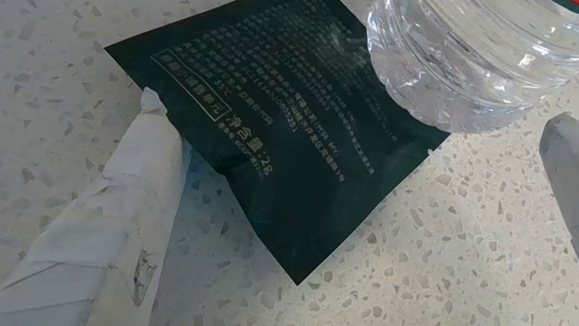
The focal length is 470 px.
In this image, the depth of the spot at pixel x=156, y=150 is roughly 102 millimeters.
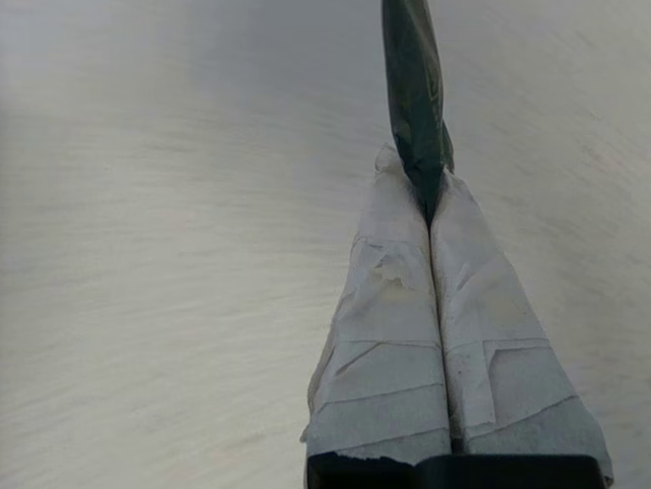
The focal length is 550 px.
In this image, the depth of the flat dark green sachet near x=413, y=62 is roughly 120 millimeters.
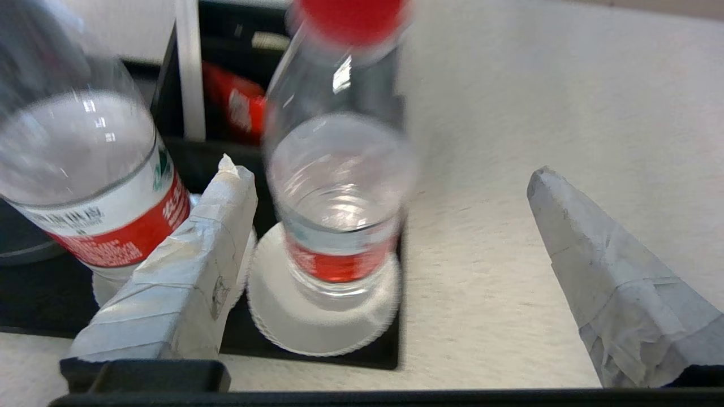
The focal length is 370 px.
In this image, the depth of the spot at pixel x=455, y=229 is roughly 314 millimeters.
